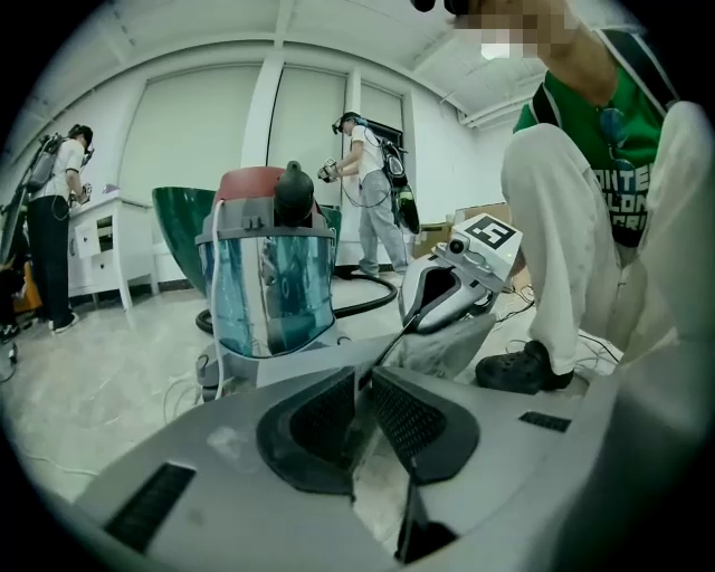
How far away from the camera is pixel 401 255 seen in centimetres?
128.2

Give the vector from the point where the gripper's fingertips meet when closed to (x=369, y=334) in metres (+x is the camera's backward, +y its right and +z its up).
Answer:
(-0.478, 0.016, -0.121)

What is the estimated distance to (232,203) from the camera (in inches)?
8.85

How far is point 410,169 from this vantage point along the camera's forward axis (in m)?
1.901

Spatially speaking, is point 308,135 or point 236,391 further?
point 308,135

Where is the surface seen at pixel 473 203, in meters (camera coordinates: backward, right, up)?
(-2.370, 1.834, 1.362)

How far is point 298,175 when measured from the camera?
190 millimetres

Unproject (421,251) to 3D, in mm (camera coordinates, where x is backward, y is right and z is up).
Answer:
(-1799, 653, 373)

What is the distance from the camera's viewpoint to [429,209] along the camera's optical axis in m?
2.014

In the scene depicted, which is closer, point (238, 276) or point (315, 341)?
point (238, 276)

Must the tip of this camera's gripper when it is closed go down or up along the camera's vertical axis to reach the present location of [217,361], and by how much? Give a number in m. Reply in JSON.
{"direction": "down", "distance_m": 0.092}

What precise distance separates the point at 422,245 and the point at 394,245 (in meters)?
0.678

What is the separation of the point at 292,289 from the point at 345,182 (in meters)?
1.738

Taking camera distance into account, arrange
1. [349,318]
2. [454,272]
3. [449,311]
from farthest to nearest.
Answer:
1. [349,318]
2. [454,272]
3. [449,311]

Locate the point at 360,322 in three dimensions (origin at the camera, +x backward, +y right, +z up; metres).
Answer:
(-0.678, -0.009, -0.149)

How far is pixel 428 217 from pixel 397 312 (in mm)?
1739

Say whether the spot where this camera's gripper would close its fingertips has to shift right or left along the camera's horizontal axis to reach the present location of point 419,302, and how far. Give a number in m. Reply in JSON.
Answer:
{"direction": "right", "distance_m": 0.051}

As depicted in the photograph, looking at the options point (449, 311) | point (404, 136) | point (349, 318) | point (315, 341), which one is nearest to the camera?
point (449, 311)

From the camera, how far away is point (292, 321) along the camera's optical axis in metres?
0.304

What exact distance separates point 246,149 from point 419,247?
6.481 ft

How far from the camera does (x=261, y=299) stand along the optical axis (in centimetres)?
26.6

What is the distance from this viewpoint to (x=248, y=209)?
0.230 meters

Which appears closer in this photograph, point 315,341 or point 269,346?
point 269,346

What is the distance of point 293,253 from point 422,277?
218mm

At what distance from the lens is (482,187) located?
239.2 centimetres

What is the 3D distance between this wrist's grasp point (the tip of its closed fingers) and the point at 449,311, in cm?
9.5

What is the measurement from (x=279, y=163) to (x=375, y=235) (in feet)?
3.985
